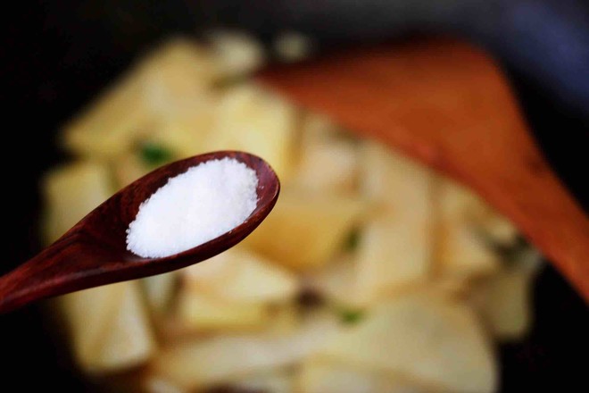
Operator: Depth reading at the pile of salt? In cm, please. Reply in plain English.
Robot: Measured from the camera, the pile of salt is 19.4 cm away.
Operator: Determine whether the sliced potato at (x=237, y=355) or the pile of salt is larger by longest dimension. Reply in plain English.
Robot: When sizing up the sliced potato at (x=237, y=355) and the pile of salt, the larger one is the sliced potato.
